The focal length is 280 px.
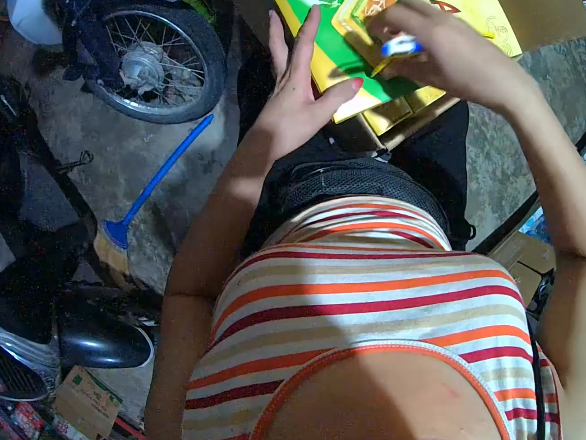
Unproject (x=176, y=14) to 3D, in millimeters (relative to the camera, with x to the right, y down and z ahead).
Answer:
(-322, -491, 508)

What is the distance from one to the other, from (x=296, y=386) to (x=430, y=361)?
0.081 metres

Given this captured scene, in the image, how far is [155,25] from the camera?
0.533 metres

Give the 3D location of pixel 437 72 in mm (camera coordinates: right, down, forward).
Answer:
(111, -119, 178)

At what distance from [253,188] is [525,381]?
292 mm

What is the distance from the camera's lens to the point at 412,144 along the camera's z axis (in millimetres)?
459

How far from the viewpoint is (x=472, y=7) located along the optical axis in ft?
0.716

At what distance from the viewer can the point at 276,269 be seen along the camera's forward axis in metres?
0.185

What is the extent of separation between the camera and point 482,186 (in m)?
0.988

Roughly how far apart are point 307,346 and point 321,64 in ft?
0.824

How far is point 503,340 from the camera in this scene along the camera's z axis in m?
0.134

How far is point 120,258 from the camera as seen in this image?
3.548 ft

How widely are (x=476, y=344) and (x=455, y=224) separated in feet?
1.230

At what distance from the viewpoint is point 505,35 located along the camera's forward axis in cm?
22.7

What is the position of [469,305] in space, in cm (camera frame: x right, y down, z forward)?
(11.5, 5.9, 15.3)

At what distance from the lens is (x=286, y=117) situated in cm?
24.1

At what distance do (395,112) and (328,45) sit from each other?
0.446ft
